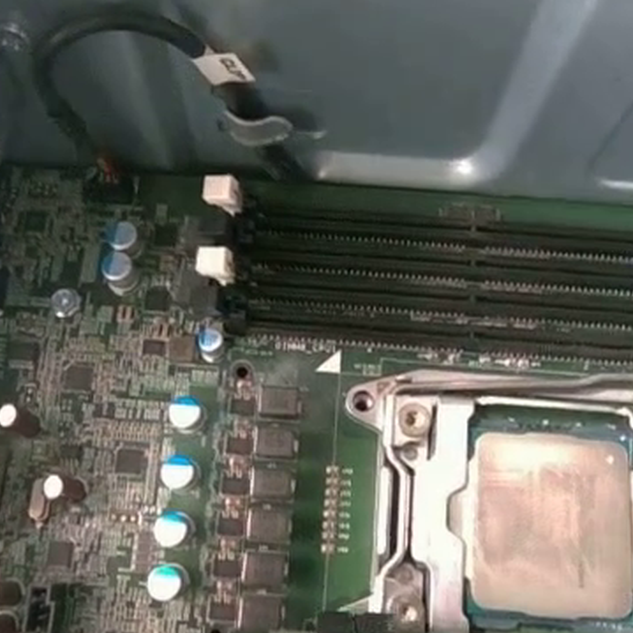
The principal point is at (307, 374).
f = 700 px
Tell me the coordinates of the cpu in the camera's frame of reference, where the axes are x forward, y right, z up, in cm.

(16.8, 5.9, -3.4)

